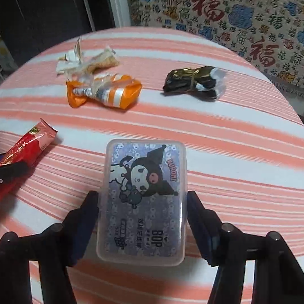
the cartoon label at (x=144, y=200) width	2 in
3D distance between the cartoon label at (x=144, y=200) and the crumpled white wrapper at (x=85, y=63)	9 in
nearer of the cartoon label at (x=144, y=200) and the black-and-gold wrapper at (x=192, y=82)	The cartoon label
